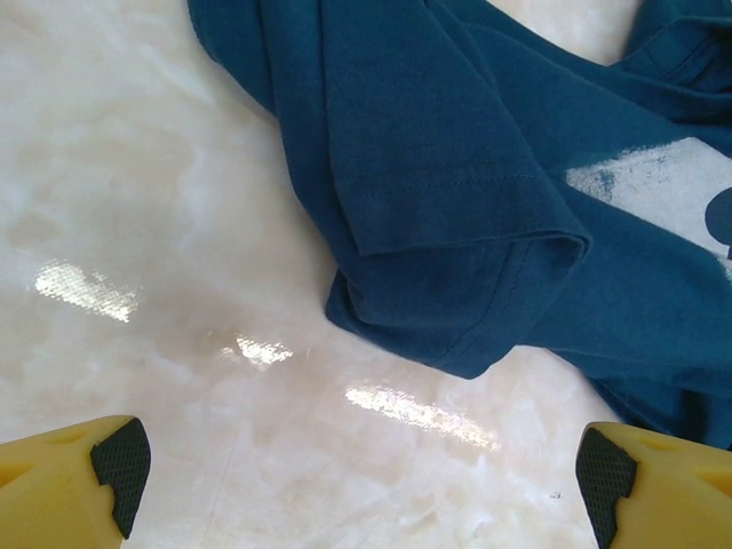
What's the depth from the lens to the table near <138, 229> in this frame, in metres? 0.153 m.
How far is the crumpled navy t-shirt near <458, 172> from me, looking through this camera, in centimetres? 14.1 cm.
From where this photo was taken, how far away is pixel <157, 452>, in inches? 5.9 in.
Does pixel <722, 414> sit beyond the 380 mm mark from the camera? No.
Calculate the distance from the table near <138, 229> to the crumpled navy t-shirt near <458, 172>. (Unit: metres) 0.108 m.
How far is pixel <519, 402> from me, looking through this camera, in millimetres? 201 mm.
